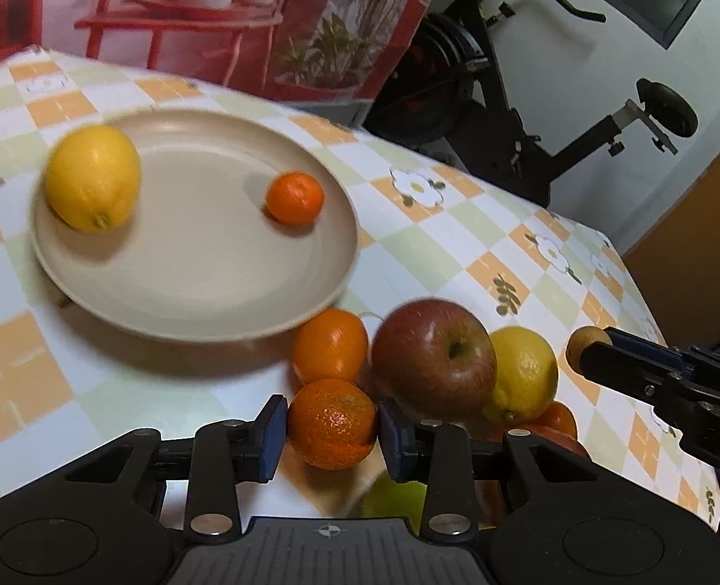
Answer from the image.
What distance separates point (479, 129) from the camera, in cm? Round it. Digits only.
Answer:
121
distance from camera to point (94, 276), in cm? Round it. Digits only.
Answer:
17
Which is closer: the beige plate near (166, 313), the mandarin near (333, 423)?
Answer:
mandarin
Estimate the real-world distance between point (44, 324) and the beige plate near (166, 313). Measure in cm. Round it. Digits only.
Answer:
7
Compared with point (44, 324), is point (617, 430) farther from the camera? Return a boolean.
Answer:
True
So how much further back is point (429, 45) than point (372, 576), then, in cm? Round it. Digits only.
Answer:
109
What's the depth of point (169, 196) in this frame, in cm? Round it. Digits only.
Answer:
23
